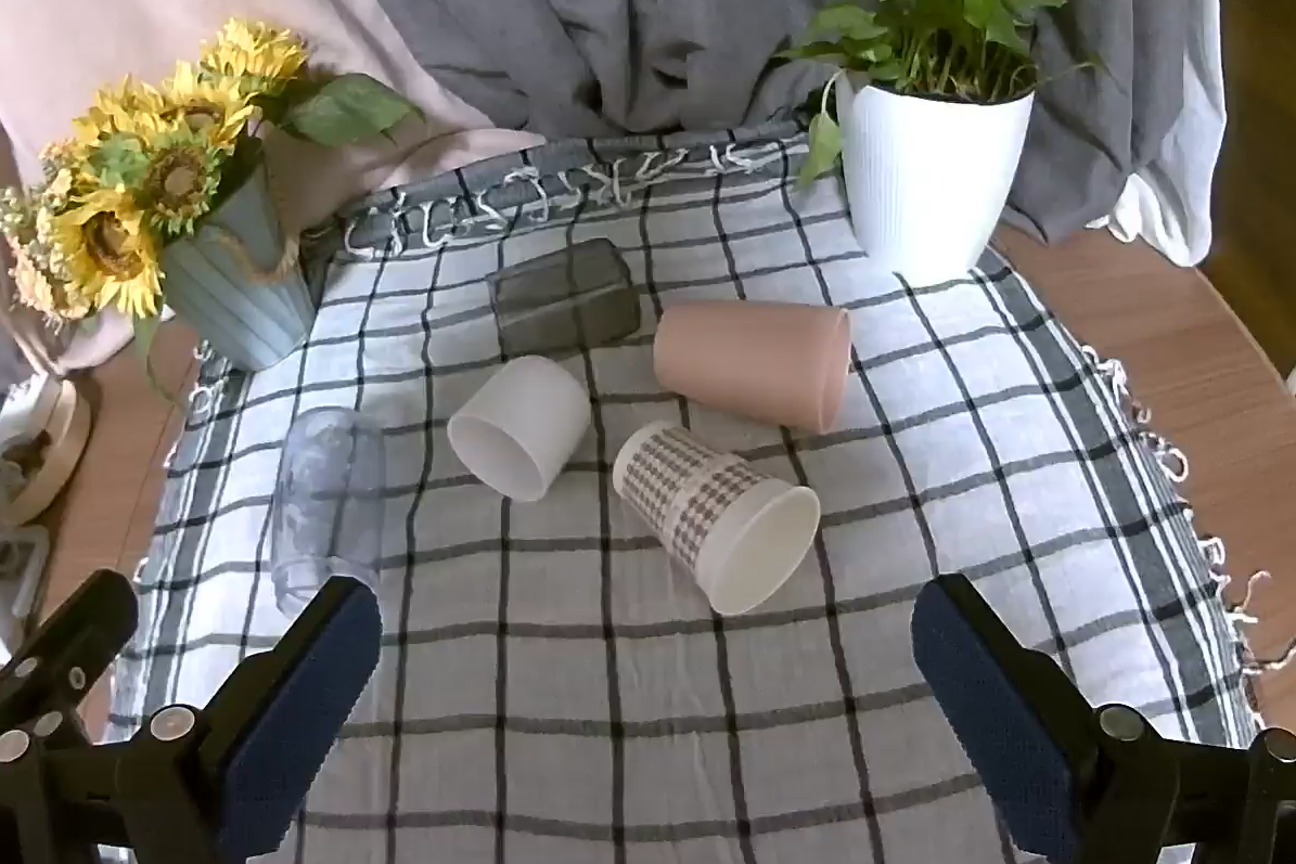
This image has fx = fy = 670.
Q: Ignore everything else; how wide is the white cup at (x=520, y=425)? Tell me briefly.
A: It measures about 6.3 cm.
Q: Tell me: the paper cup at (x=718, y=515) or the white cup at (x=520, y=425), which is nearer the camera? Tell me briefly.
A: Pretty sure it's the paper cup.
